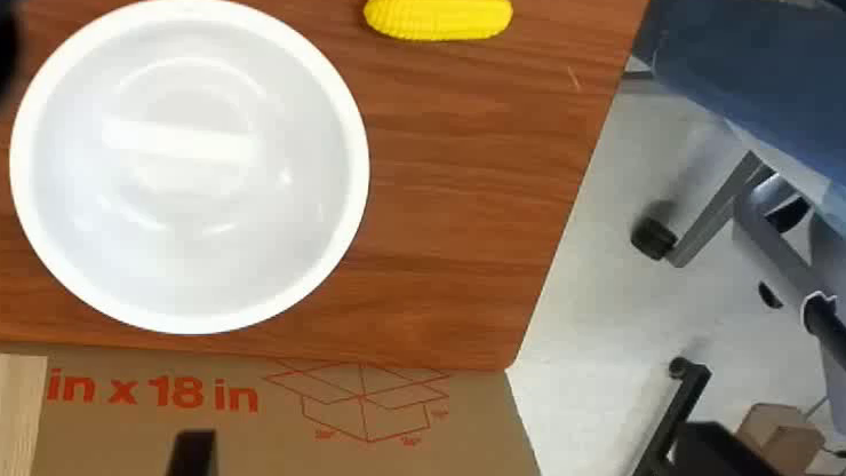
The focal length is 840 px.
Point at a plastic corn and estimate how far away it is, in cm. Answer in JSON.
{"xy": [439, 14], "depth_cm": 49.9}
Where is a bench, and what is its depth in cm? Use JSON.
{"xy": [463, 199], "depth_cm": 59.4}
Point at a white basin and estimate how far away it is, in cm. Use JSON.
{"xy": [189, 177], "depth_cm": 55.5}
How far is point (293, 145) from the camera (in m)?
0.55
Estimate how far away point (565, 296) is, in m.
1.61
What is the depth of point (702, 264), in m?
1.61
